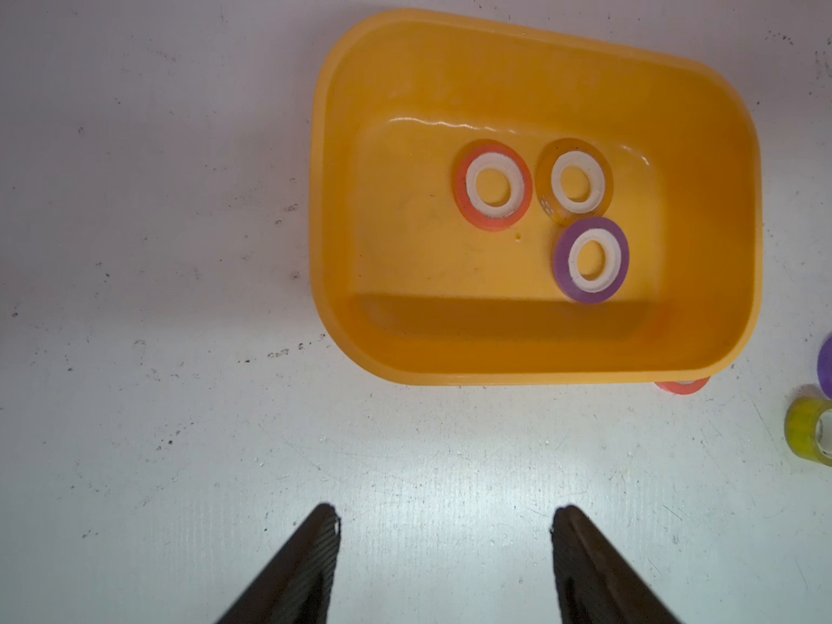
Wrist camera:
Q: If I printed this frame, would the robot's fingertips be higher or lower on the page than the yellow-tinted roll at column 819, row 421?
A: lower
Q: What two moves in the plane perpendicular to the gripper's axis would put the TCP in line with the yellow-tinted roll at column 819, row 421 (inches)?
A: right: 11.4 in and down: 4.0 in
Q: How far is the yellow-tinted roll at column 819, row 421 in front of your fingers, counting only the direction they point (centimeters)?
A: 15.3 cm
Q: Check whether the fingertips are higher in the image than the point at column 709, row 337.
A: no
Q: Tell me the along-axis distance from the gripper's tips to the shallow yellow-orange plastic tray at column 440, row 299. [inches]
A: 6.1 in
